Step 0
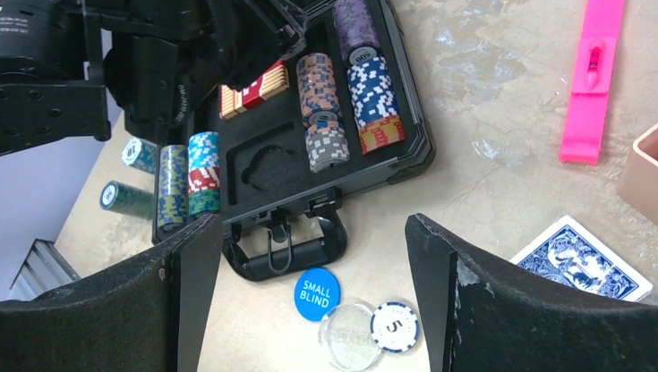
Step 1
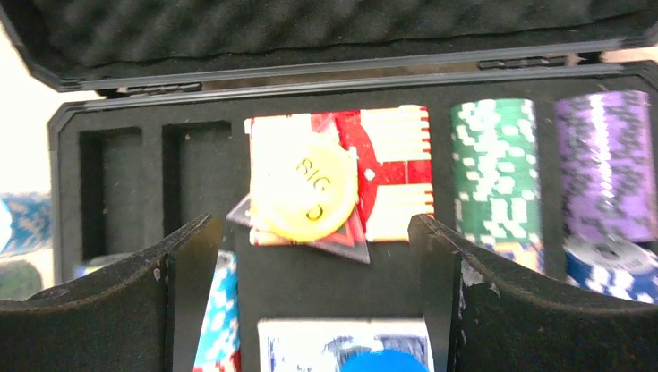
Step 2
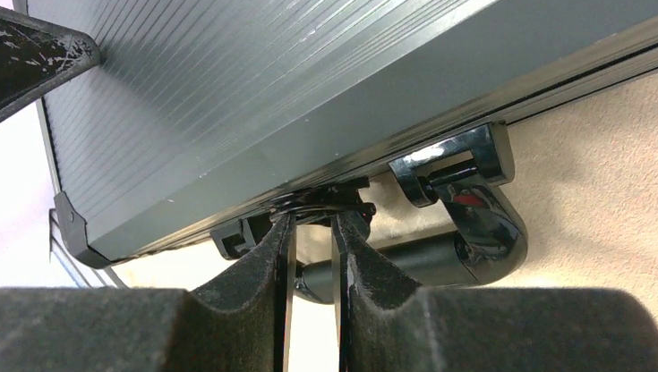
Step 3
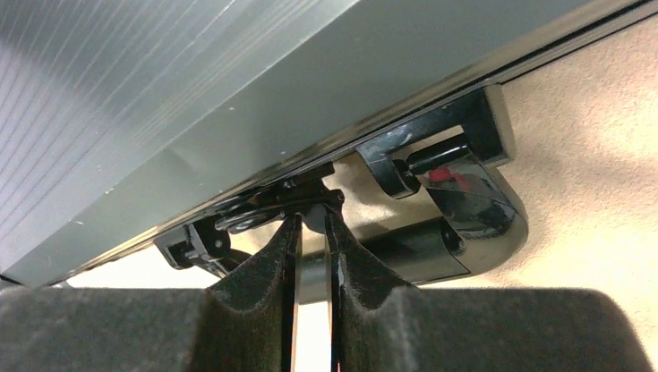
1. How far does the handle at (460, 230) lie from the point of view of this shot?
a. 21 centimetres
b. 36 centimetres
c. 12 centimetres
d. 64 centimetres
c. 12 centimetres
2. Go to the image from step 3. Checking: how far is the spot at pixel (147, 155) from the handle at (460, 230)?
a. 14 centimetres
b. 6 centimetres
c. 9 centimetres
c. 9 centimetres
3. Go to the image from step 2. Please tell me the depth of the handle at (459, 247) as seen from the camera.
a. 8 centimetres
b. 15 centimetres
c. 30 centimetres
b. 15 centimetres
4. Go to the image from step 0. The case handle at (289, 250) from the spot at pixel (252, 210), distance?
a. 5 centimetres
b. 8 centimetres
a. 5 centimetres
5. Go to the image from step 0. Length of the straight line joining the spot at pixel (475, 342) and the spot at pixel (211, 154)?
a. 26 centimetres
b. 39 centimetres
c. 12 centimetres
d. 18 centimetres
b. 39 centimetres
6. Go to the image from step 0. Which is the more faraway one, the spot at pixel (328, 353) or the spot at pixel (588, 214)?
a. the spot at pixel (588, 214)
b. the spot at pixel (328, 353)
b. the spot at pixel (328, 353)
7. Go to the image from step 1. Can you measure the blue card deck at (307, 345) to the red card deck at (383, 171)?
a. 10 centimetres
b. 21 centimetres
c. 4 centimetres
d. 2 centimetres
a. 10 centimetres
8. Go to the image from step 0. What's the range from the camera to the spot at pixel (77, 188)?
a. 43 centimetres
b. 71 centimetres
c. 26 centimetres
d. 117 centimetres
b. 71 centimetres
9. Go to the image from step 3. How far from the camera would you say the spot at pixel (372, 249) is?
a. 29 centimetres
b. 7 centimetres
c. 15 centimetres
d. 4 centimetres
c. 15 centimetres
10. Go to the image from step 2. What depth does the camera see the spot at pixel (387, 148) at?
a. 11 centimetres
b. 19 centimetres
a. 11 centimetres
